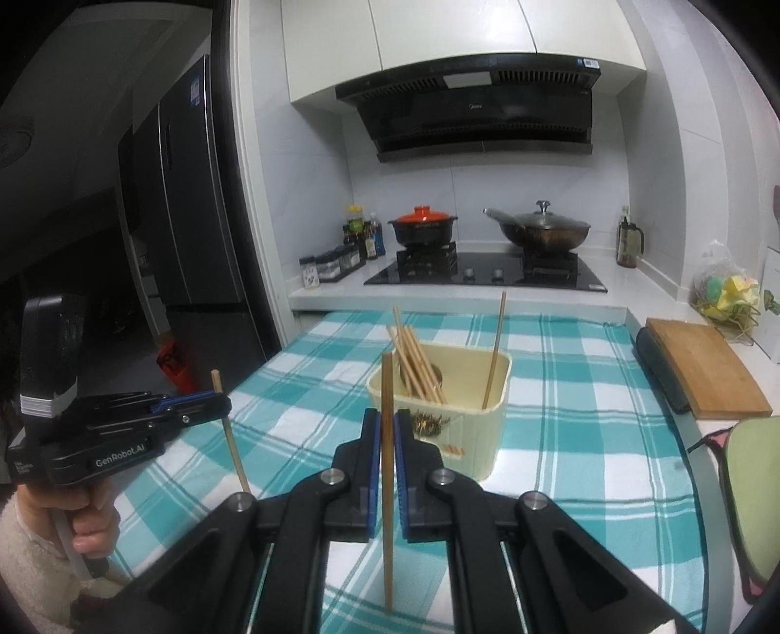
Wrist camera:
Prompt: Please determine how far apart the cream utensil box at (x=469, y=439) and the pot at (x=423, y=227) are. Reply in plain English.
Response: The real-world distance between the cream utensil box at (x=469, y=439) and the pot at (x=423, y=227) is approximately 78.7 centimeters.

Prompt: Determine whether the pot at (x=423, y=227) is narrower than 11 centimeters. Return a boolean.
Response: false

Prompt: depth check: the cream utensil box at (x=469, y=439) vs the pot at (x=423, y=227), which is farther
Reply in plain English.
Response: Of the pair the cream utensil box at (x=469, y=439) and the pot at (x=423, y=227), the one farther out is the pot.

